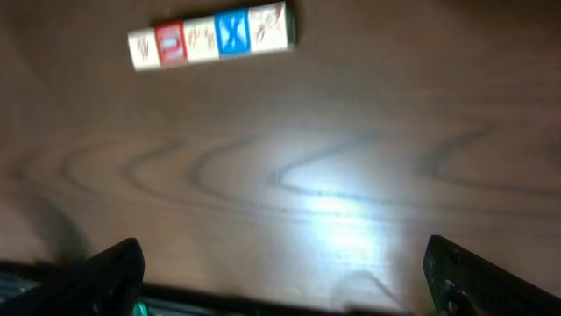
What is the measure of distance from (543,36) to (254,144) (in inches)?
9.15

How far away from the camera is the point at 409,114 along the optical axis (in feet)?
0.756

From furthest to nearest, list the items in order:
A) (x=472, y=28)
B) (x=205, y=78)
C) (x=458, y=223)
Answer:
(x=205, y=78) > (x=458, y=223) > (x=472, y=28)

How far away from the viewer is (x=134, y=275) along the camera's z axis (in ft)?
0.304

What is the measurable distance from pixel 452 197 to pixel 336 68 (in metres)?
0.146

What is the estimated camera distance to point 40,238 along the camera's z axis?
43.9 centimetres

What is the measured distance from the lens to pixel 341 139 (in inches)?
9.94

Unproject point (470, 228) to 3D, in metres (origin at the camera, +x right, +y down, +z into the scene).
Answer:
(0.165, 0.061, 0.241)

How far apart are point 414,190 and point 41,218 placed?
0.509 m

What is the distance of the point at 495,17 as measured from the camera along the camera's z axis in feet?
0.645

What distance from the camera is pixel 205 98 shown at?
0.283m

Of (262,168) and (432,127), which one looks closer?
(432,127)

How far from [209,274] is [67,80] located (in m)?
0.286

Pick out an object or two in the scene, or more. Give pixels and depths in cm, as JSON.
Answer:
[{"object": "blocks", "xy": [210, 35], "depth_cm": 22.9}]

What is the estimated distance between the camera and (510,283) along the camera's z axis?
63mm

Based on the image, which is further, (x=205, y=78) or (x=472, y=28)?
(x=205, y=78)

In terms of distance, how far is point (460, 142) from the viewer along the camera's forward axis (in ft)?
0.738

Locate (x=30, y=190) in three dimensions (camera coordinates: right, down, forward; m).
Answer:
(-0.363, 0.049, 0.412)
